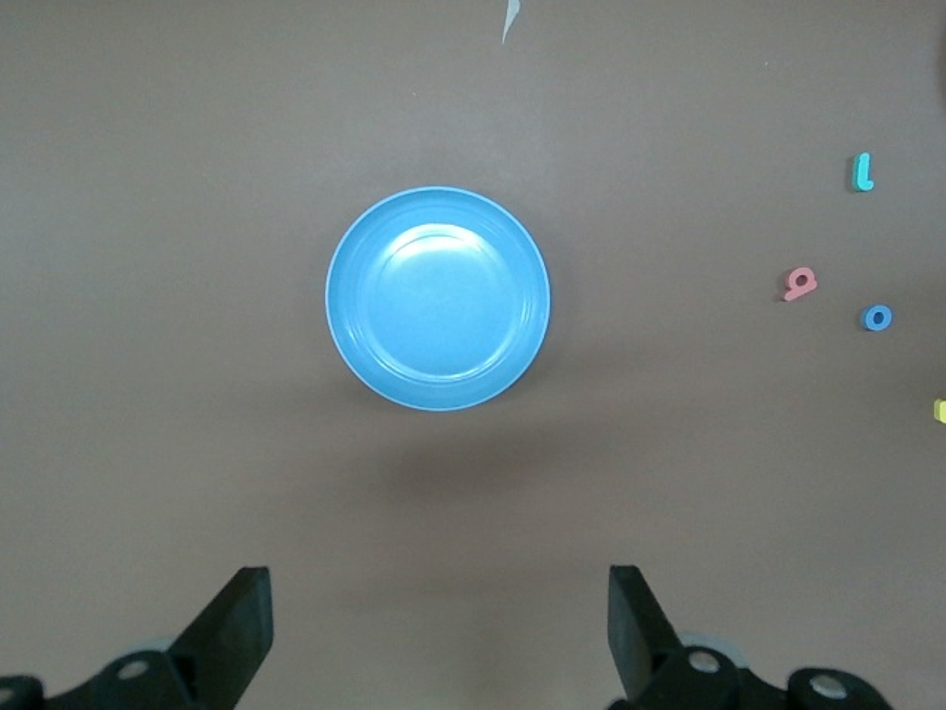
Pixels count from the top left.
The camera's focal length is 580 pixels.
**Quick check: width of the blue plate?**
About 19.6 centimetres across.

